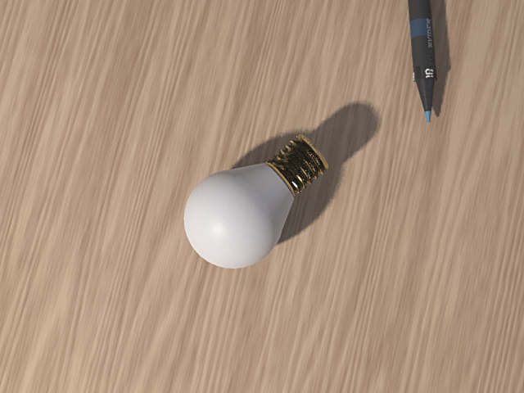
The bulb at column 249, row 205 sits 20.8 inches from the camera.
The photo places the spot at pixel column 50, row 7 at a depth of 23.4 inches.
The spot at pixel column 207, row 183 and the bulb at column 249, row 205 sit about 1.1 inches from each other.
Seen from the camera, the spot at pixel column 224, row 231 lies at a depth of 20.7 inches.
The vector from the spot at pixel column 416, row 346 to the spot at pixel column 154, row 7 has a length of 9.7 inches.
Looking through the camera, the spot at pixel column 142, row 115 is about 23.1 inches away.
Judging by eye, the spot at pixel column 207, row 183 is 21.2 inches from the camera.
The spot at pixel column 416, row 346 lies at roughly 22.5 inches from the camera.
